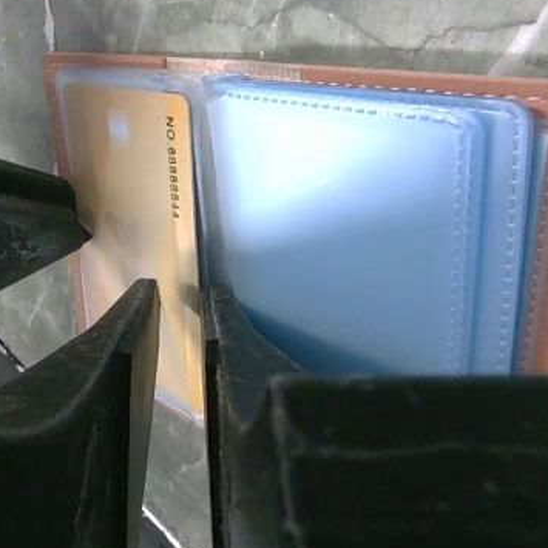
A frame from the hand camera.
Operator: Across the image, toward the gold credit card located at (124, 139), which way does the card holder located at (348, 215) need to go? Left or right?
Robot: left
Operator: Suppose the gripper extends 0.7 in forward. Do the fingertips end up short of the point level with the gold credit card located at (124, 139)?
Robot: yes
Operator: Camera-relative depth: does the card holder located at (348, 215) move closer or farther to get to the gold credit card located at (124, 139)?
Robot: farther
